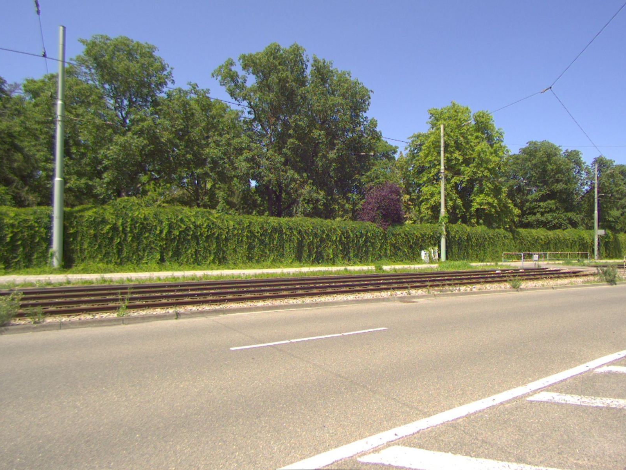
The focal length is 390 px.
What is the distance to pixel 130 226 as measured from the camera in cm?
1876

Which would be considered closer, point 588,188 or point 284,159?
point 284,159

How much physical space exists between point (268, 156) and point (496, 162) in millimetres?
20828

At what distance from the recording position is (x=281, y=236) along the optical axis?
23.1 m

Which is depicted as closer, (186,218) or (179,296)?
(179,296)

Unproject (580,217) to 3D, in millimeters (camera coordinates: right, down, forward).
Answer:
(33180, -2085, 47143)

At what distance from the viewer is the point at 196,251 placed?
20.4 m

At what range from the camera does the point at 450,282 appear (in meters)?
15.1

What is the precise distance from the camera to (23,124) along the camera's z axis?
34477 mm

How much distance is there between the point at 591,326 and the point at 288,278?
11371 mm

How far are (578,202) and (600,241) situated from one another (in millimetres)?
5040

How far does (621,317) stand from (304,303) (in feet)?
22.2

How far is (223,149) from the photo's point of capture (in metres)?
29.5

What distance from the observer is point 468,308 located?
883 cm

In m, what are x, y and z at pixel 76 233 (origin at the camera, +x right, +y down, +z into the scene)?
(-10.65, -0.06, 17.61)

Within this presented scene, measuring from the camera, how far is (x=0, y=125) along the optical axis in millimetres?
30600

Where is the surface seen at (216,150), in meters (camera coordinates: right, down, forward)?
(-6.74, -5.69, 27.10)

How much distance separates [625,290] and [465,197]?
2571 cm

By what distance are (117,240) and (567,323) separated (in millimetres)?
18141

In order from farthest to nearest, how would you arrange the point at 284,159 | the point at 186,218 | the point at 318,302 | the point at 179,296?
the point at 284,159, the point at 186,218, the point at 179,296, the point at 318,302

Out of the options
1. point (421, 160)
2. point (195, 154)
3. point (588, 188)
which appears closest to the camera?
point (195, 154)

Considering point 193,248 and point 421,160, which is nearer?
point 193,248

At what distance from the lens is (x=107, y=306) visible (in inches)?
350
